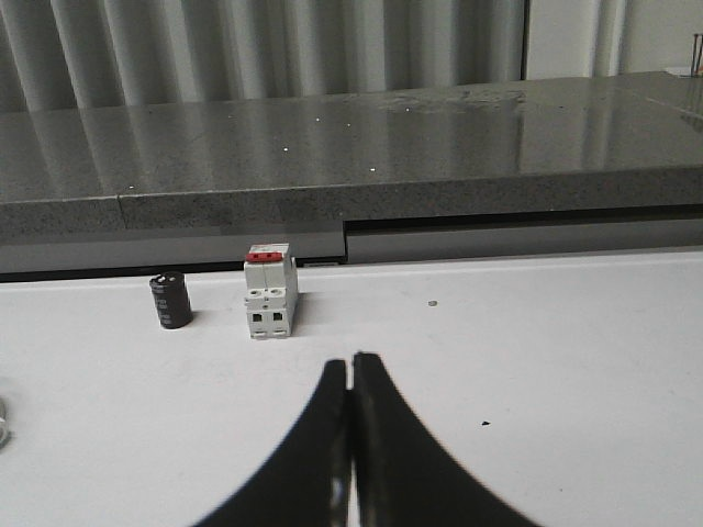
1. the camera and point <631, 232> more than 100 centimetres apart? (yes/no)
No
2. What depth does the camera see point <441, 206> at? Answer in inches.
21.7 inches
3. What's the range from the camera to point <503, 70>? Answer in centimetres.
105.2 centimetres
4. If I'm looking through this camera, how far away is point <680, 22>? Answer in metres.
1.022 metres
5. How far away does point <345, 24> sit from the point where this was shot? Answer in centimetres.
103.4 centimetres
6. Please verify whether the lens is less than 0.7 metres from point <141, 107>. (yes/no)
No
